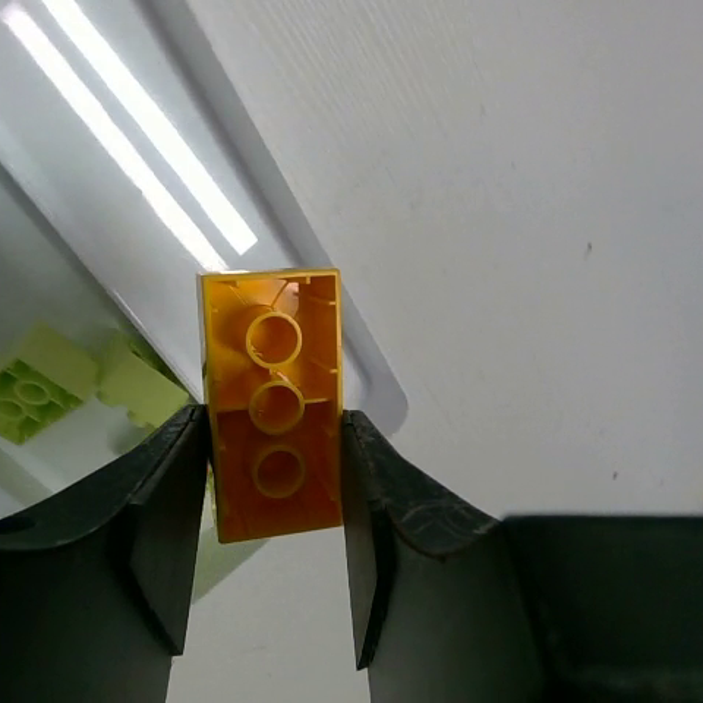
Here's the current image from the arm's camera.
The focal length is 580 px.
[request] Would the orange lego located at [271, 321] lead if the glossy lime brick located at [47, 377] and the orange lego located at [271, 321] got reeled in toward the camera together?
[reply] yes
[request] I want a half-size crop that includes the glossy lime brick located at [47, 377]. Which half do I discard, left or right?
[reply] right
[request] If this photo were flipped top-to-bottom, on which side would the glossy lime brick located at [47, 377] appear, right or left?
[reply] left
